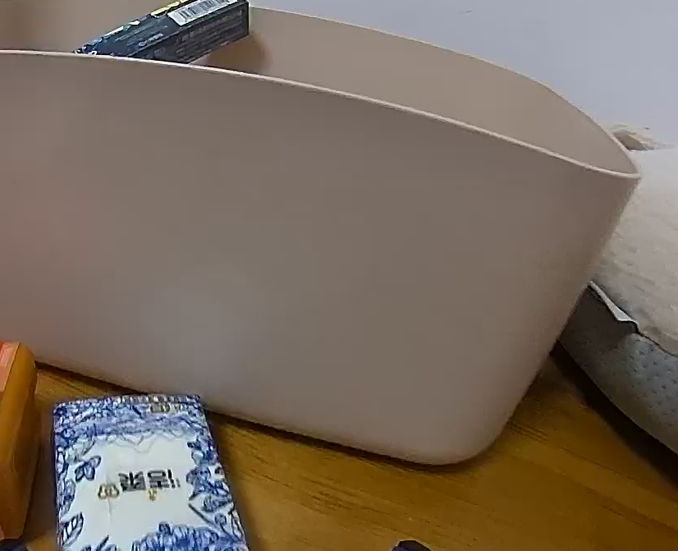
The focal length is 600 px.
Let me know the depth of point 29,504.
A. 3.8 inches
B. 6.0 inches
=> B. 6.0 inches
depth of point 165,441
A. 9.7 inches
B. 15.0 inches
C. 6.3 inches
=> C. 6.3 inches
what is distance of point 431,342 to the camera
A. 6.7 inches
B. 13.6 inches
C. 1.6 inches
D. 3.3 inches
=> A. 6.7 inches
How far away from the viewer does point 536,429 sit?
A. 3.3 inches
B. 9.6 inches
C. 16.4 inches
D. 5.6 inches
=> B. 9.6 inches
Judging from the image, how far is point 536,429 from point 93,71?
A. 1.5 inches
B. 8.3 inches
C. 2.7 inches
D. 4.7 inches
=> B. 8.3 inches
